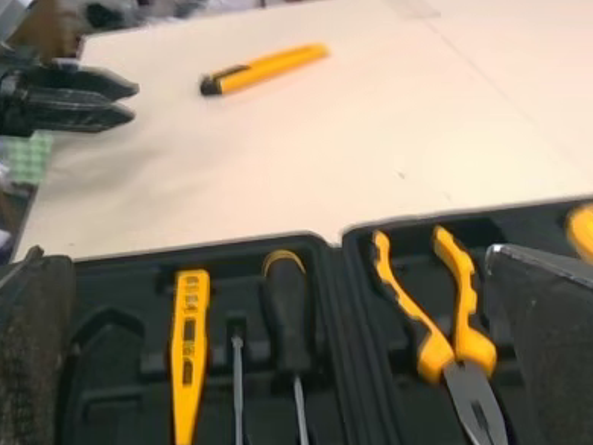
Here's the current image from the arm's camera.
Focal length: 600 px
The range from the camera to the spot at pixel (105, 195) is 0.438 m.
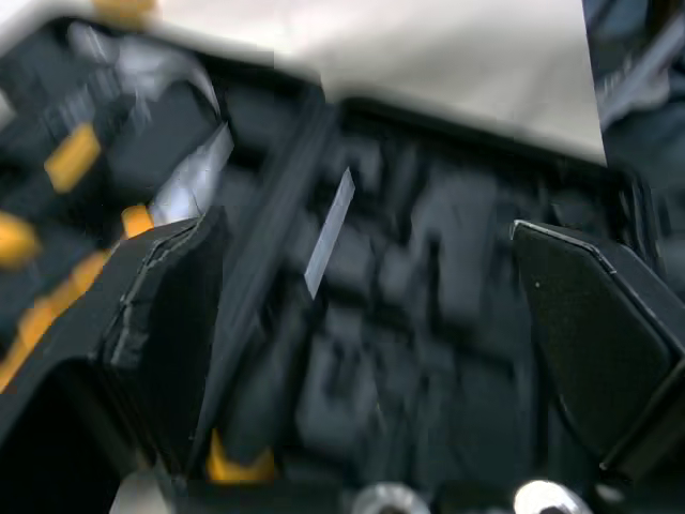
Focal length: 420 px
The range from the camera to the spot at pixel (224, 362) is 0.165 m.
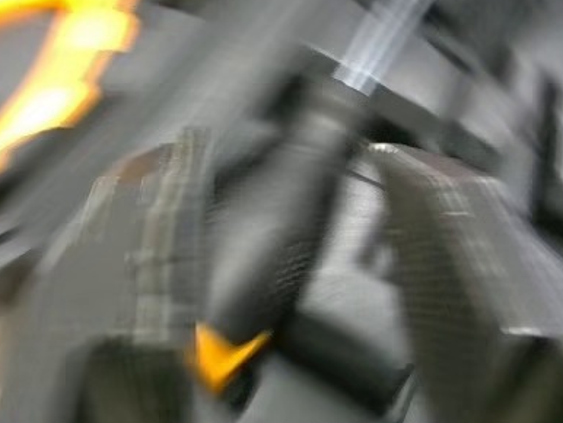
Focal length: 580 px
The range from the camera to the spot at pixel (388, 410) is 0.115 m.
